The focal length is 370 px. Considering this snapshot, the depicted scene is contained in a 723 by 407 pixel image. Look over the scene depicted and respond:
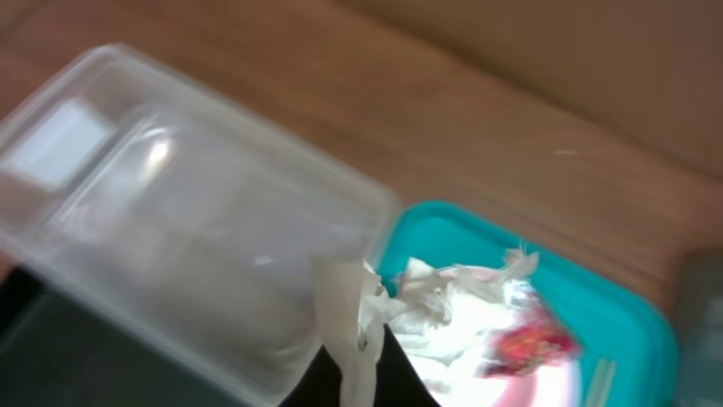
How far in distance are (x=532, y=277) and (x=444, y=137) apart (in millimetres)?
189

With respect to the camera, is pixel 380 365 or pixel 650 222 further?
pixel 650 222

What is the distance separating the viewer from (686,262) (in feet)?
1.307

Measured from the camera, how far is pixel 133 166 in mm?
403

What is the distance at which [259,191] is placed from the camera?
405mm

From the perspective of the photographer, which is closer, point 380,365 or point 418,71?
point 380,365

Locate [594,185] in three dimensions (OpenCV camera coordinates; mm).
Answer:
(282, -23, 443)

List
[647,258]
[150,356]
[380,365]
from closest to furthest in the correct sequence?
1. [380,365]
2. [150,356]
3. [647,258]

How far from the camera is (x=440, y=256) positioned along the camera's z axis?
396 millimetres

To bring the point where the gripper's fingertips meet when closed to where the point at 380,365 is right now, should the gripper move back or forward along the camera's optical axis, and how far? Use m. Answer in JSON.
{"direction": "back", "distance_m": 0.028}

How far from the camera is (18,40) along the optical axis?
452 mm

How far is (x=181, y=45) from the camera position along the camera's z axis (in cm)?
46.6

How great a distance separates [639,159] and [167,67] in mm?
605

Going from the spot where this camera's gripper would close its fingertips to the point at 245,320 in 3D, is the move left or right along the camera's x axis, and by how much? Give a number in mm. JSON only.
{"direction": "left", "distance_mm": 114}

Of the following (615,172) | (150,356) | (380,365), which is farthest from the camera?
(615,172)

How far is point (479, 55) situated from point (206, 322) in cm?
43.6

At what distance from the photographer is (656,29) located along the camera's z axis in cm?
33.8

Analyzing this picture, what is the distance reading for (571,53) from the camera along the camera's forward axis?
39.7cm

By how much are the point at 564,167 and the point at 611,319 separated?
17.8 cm

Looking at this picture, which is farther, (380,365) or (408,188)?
(408,188)

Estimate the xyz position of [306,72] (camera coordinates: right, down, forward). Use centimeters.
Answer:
(-7.1, -16.7, 46.5)

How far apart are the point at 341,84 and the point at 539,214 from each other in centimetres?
28.6

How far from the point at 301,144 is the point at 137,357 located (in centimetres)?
27.2

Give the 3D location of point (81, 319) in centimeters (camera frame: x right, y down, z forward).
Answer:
(-27.1, 11.0, 35.0)

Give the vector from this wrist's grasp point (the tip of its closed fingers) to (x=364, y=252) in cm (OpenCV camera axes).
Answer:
(0.3, 1.6, 29.1)

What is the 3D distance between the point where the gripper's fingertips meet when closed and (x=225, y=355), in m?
0.304

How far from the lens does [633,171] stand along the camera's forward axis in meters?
0.454
